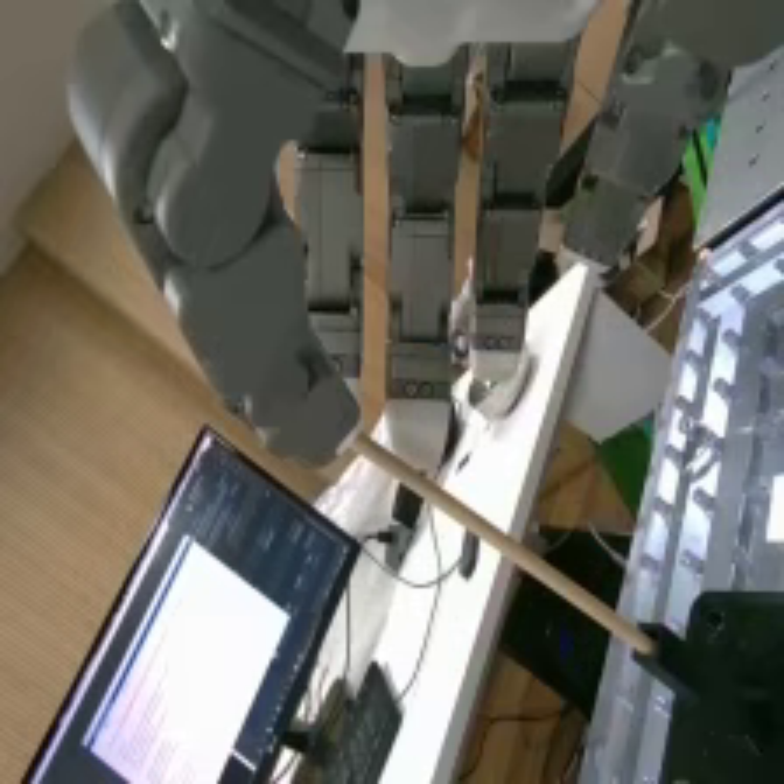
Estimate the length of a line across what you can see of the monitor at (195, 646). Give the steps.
Actual span ~ 32.4 cm
Edges: (115, 606), (299, 699)
Apparent span = sqrt((299 - 115)**2 + (699 - 606)**2) = 206 px
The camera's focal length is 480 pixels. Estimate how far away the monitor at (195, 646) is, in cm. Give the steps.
Depth = focal length * actual span / apparent span = 480 * 32.4 / 206 = 75.5 cm
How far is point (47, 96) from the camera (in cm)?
206.5
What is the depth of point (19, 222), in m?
2.257
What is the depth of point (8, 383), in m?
2.258
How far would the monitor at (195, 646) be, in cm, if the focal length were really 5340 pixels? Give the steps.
Depth = focal length * actual span / apparent span = 5340 * 32.4 / 206 = 839.9 cm
